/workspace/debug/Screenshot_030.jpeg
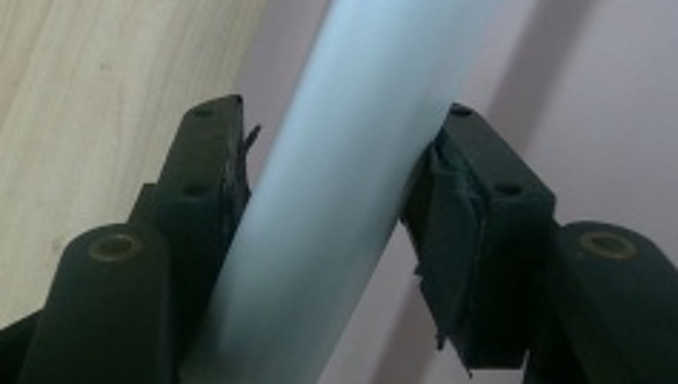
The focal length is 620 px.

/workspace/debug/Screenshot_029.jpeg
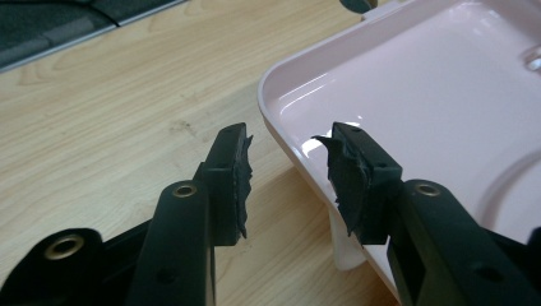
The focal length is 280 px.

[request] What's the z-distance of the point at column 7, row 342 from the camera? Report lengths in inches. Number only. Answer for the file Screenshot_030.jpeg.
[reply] 3
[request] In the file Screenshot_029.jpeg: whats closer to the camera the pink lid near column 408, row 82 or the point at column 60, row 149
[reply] pink lid near column 408, row 82
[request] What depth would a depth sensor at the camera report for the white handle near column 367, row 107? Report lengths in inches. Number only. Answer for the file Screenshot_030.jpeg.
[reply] 3
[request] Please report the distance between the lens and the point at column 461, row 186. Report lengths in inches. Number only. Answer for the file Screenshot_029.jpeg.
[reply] 7
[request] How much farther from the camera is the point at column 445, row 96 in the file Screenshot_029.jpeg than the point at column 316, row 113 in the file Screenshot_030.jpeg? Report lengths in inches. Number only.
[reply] 4
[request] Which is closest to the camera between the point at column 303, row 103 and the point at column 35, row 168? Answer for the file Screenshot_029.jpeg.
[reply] point at column 303, row 103
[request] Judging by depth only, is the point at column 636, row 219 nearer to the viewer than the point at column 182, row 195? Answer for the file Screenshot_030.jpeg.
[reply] No
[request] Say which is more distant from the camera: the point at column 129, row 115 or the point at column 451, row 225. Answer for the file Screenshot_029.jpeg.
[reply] point at column 129, row 115
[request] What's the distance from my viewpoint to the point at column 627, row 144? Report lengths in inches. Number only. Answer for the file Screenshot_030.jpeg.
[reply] 8
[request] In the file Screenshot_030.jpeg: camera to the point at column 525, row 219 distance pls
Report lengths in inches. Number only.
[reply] 3
